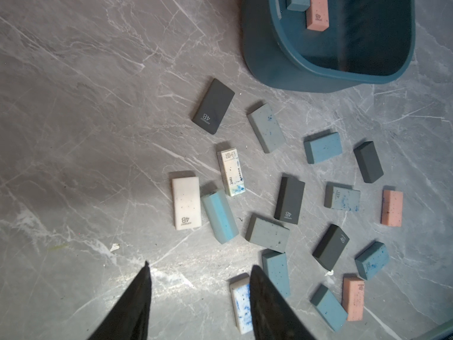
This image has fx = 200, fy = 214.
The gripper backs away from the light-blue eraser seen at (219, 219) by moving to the left.
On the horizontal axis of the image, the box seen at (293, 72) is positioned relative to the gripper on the right.
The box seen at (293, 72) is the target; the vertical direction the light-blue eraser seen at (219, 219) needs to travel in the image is up.
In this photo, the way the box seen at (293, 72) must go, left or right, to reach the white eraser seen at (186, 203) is left.
